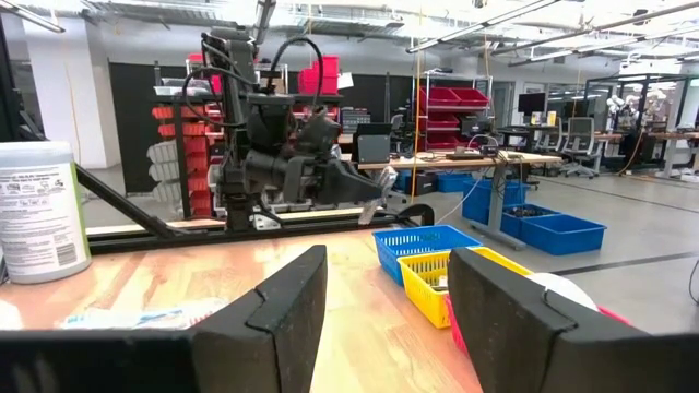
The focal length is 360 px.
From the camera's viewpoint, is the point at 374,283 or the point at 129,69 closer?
the point at 374,283

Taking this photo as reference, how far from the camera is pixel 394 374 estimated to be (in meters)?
0.354

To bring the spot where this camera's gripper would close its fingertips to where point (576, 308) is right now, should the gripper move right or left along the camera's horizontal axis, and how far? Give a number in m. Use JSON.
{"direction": "right", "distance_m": 0.032}

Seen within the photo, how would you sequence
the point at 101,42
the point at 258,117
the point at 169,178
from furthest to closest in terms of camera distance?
the point at 101,42
the point at 169,178
the point at 258,117

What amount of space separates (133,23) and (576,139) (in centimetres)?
628.1

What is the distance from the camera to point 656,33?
4.987m

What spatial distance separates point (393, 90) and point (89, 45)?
12.431ft

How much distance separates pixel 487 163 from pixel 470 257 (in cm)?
276.6

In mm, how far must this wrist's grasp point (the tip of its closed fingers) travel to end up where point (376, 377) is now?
292

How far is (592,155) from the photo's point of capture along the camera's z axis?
17.683 feet

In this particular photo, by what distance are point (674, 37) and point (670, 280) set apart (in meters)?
4.724

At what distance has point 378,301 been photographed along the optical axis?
493mm

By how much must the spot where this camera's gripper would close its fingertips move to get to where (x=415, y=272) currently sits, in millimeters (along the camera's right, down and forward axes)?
(81, 87, 396)

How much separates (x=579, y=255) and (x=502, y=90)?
10.904ft

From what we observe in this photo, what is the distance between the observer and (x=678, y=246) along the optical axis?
290.0 cm

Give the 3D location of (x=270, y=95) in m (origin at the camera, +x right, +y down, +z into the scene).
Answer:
(-0.109, -0.138, 0.474)

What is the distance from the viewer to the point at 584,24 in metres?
4.857

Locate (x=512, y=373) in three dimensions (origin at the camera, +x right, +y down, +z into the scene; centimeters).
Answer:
(3.2, 3.5, 7.1)

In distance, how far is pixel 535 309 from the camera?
66mm

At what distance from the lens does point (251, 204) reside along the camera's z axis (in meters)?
0.727

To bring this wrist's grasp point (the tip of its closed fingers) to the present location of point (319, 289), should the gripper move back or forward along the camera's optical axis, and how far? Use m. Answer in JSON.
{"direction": "back", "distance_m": 0.019}

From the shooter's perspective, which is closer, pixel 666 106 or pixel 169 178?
pixel 169 178

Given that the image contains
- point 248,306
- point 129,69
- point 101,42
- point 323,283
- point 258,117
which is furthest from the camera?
point 101,42

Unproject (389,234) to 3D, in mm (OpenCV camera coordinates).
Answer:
(66, 62, 619)

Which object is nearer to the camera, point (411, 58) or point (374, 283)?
point (374, 283)

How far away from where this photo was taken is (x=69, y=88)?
13.802 ft

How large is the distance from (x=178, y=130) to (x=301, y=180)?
7.695ft
